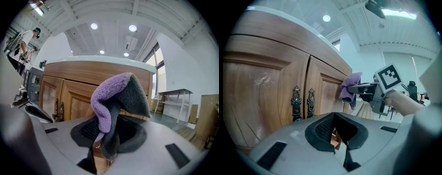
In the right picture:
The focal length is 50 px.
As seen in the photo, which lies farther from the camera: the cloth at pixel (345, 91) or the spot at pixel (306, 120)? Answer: The cloth at pixel (345, 91).
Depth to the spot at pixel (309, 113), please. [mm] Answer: Approx. 113 millimeters.
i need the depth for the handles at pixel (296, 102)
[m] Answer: Approx. 0.090 meters.
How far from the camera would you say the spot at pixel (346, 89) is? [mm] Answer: Approx. 211 millimeters.
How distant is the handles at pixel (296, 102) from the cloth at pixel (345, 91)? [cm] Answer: Approx. 17.6 centimeters.
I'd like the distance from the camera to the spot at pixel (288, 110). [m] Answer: Approx. 0.079 meters.
